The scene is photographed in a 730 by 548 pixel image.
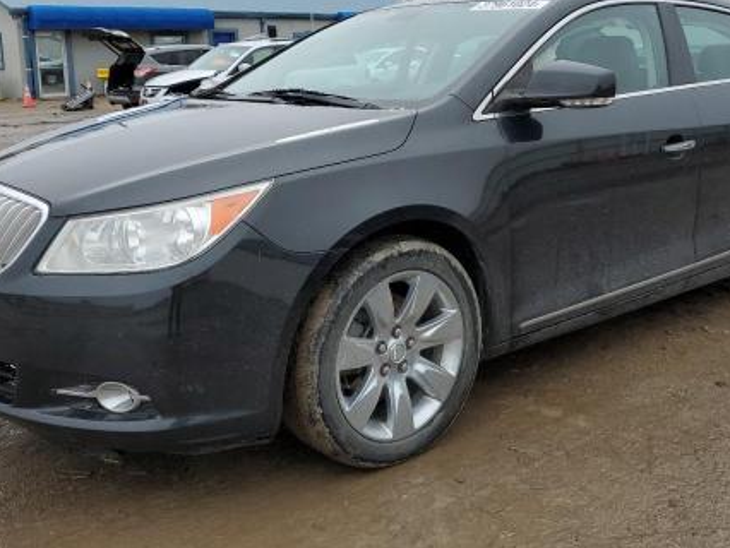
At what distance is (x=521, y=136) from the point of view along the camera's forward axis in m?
3.15

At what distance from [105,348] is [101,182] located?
496 mm

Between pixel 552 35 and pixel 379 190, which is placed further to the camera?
pixel 552 35

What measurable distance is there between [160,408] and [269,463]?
0.65 meters

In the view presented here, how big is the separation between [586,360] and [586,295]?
0.53m

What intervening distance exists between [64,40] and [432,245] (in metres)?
30.7

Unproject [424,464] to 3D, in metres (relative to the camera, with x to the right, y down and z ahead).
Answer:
(0.20, 0.64, 3.00)

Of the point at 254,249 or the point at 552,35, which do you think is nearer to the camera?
the point at 254,249

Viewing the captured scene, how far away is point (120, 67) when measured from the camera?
59.5ft

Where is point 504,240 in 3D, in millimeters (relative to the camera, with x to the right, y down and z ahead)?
(494, -119, 3117)

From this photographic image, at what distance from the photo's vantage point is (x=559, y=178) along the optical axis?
3258 millimetres

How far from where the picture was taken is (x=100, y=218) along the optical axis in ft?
8.18

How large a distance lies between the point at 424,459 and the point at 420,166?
99 centimetres

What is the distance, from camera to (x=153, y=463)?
308 centimetres

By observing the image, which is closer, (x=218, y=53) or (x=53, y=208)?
(x=53, y=208)

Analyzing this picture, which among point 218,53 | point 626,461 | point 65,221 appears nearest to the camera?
point 65,221

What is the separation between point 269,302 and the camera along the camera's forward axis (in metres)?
2.55

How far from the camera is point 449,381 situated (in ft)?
10.0

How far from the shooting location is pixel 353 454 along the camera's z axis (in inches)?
112

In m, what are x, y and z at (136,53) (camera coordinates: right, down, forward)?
(-4.64, -4.47, 17.83)

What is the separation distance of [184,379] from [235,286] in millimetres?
294

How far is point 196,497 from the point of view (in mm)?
2852

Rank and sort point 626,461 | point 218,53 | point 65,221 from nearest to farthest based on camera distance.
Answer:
point 65,221 → point 626,461 → point 218,53
